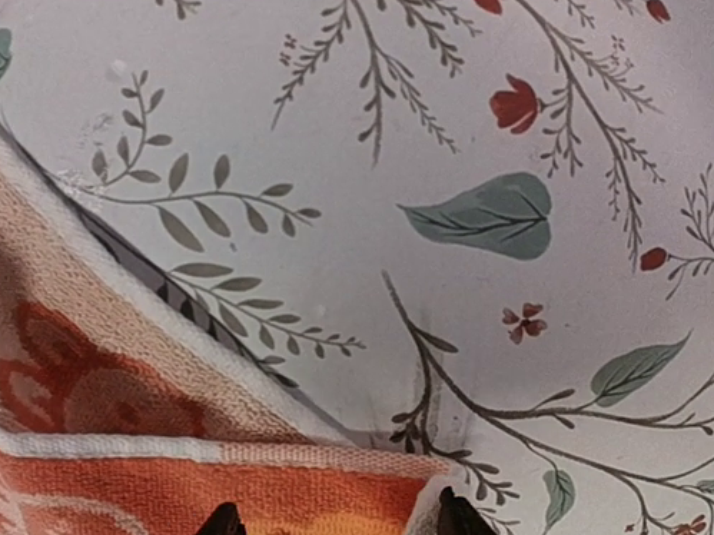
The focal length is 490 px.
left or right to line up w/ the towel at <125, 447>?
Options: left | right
left
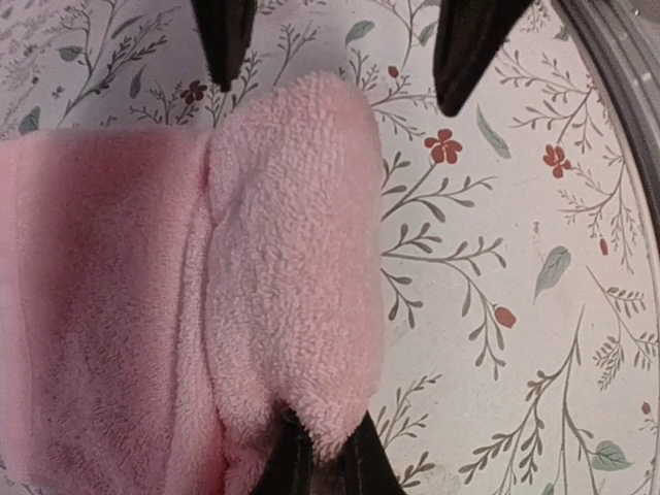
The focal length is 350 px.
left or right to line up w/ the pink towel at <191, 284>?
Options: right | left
left
